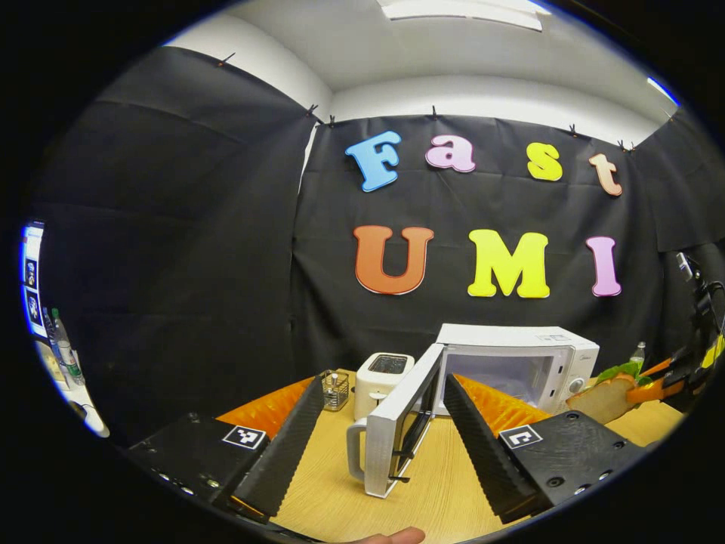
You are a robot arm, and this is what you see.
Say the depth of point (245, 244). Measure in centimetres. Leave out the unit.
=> 80.7
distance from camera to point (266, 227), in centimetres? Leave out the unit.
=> 88.1
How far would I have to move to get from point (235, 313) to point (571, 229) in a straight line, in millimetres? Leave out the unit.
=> 1372
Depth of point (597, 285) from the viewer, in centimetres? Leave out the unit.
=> 63.4
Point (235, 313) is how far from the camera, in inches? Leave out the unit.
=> 30.1
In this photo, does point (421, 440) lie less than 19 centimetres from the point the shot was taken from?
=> nope
